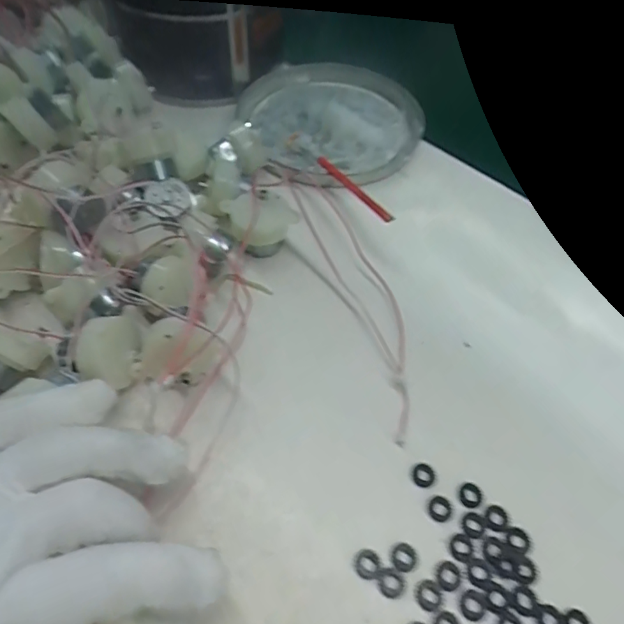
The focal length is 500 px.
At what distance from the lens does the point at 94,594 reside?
0.146 m

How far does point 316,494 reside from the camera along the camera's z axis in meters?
0.210

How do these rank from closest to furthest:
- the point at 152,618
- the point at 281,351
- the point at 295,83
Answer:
the point at 152,618 → the point at 281,351 → the point at 295,83

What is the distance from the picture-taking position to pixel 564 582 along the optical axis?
19.4 cm

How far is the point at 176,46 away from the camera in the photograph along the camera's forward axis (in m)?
0.349

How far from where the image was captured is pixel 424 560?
196 mm

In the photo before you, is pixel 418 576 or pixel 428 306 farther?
pixel 428 306

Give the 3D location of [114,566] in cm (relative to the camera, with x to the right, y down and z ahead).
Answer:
(-6.0, 7.8, 15.2)

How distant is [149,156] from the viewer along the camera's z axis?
0.880 feet

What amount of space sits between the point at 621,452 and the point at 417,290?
12.3 centimetres

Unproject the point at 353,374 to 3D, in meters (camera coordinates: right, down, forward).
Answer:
(0.021, 0.031, 0.249)

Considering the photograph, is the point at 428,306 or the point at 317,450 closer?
the point at 317,450

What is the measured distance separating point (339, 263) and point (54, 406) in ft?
0.523

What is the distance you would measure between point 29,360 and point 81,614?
118 millimetres

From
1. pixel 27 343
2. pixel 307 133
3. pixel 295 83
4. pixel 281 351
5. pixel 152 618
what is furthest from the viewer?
pixel 295 83

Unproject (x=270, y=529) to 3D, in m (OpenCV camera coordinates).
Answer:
(-0.017, 0.088, 0.201)

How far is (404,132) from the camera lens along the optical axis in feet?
1.201

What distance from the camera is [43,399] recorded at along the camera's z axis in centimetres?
18.3

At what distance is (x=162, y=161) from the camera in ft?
0.908

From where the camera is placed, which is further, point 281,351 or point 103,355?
point 281,351

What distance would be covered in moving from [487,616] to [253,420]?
119 millimetres

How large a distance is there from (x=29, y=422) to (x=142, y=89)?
10.80 inches

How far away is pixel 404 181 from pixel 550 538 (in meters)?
0.222
